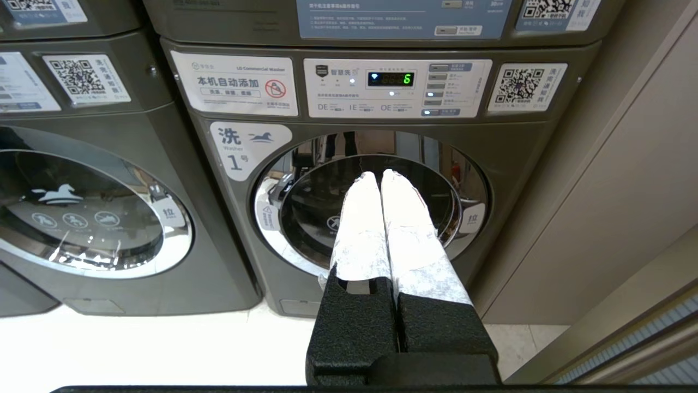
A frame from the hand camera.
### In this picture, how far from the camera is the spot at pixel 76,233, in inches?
34.7

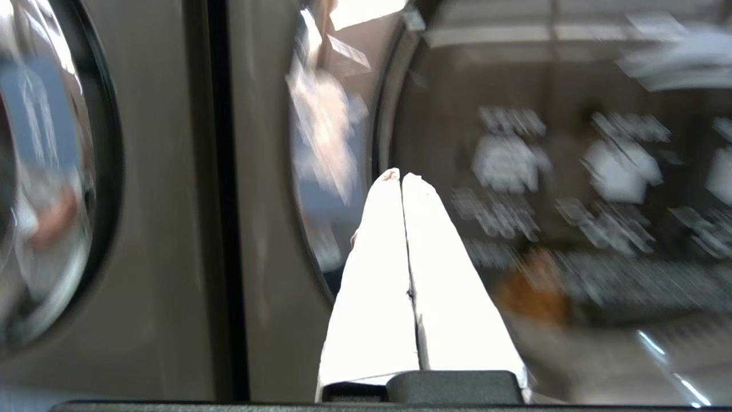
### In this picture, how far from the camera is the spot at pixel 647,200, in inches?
8.2

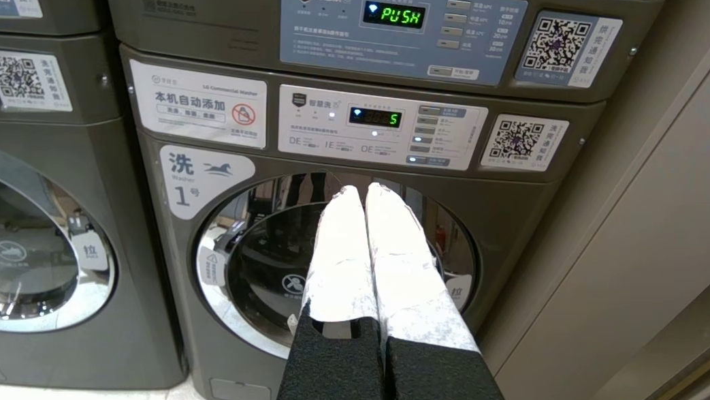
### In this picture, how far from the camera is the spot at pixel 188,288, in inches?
34.1

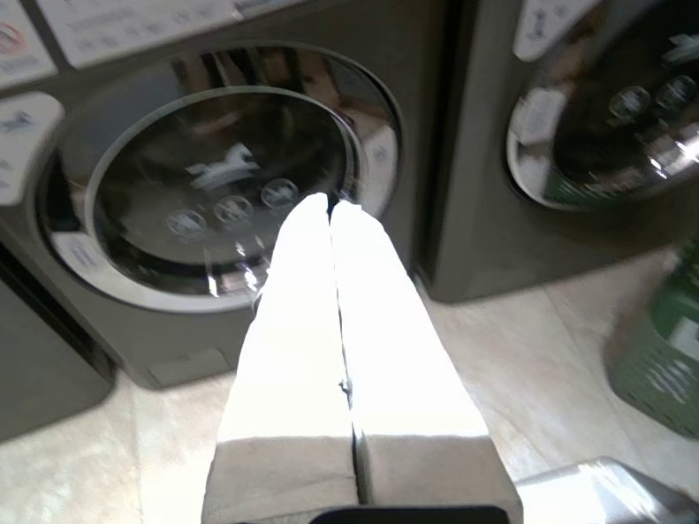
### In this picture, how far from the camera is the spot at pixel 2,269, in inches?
33.7

